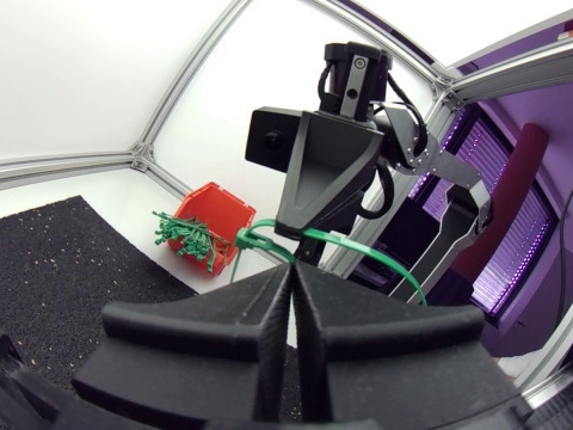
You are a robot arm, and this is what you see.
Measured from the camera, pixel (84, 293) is 27.7 centimetres away.
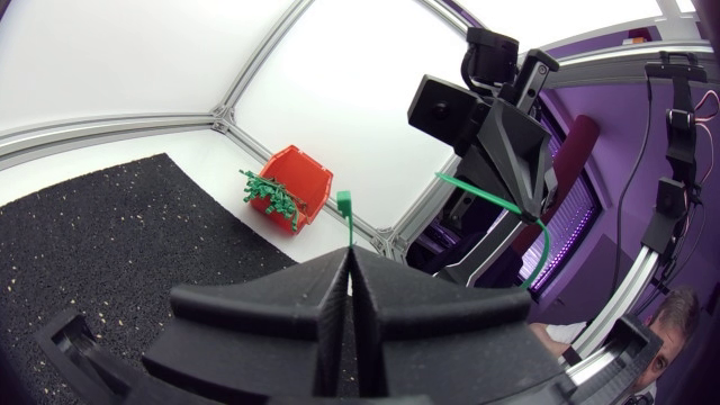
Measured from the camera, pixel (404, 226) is 82.5 centimetres away.
